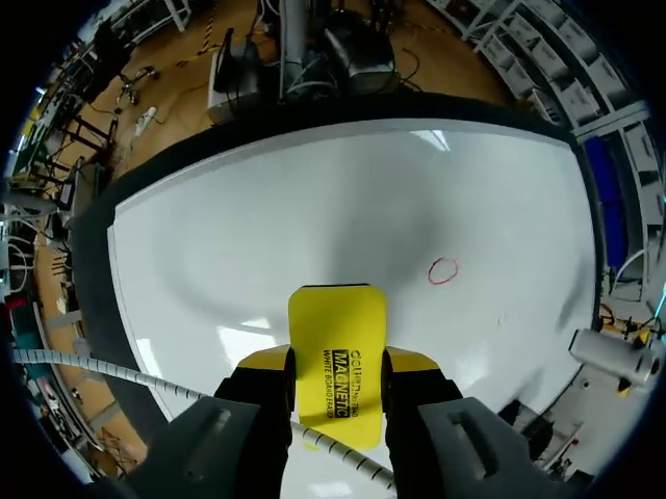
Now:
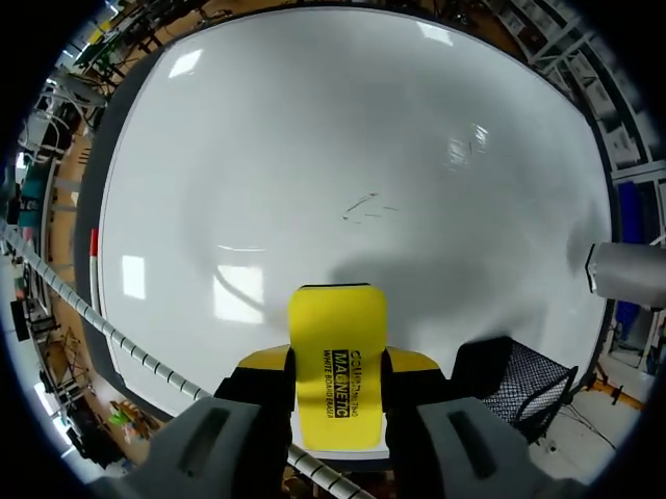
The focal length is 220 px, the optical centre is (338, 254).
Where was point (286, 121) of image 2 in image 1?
hidden
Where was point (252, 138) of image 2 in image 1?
hidden
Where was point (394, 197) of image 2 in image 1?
hidden
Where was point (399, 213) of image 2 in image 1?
hidden
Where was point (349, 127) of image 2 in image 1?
hidden
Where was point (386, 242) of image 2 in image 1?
hidden
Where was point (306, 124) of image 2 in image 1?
hidden
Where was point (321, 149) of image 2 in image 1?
hidden
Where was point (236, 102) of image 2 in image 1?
hidden
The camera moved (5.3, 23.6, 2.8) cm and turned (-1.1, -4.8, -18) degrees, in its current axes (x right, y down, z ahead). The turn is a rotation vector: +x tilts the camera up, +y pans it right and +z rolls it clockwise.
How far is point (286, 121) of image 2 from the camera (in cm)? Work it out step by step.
In image 1: hidden, so can't triangulate
Estimated depth ≈ 16.2 cm
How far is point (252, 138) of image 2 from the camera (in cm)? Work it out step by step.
In image 1: hidden, so can't triangulate
Estimated depth ≈ 16.3 cm
